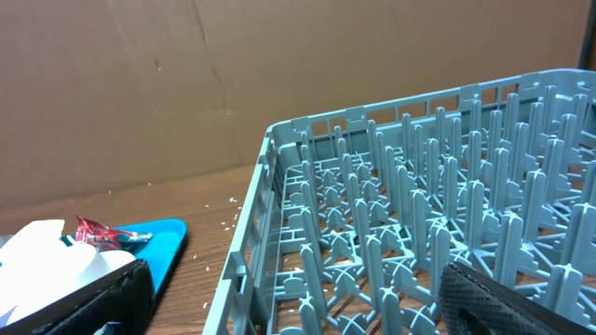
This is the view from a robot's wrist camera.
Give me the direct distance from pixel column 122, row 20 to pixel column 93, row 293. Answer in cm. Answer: 58.9 cm.
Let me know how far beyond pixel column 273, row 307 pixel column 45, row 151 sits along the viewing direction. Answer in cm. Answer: 35.1 cm.
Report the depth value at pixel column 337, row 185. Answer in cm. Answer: 46.2 cm.
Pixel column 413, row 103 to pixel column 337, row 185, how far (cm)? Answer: 18.8 cm.
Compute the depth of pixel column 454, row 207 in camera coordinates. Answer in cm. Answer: 34.7 cm.
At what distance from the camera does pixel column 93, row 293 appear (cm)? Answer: 7.0 cm.
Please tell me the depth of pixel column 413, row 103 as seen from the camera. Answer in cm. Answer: 49.6 cm.
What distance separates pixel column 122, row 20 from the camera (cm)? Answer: 52.0 cm.
